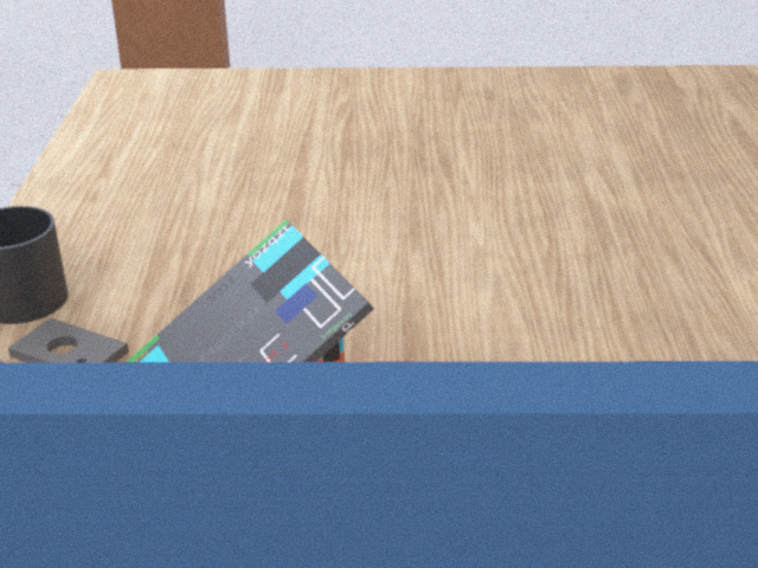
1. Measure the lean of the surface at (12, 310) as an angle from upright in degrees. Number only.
0
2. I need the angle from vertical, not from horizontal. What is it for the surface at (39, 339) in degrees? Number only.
90
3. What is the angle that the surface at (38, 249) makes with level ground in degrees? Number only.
90
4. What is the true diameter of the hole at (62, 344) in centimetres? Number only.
2.8
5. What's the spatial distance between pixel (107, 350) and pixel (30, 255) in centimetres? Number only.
12.0
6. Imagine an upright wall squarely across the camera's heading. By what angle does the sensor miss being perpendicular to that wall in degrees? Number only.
58
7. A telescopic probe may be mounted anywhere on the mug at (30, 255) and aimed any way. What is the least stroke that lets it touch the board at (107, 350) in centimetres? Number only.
1.9
